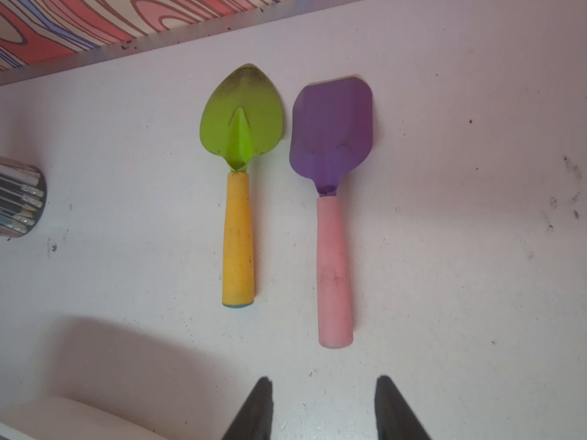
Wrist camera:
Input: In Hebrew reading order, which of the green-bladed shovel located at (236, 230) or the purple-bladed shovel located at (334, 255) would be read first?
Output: the purple-bladed shovel
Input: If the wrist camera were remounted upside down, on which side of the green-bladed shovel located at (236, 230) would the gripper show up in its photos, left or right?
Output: left
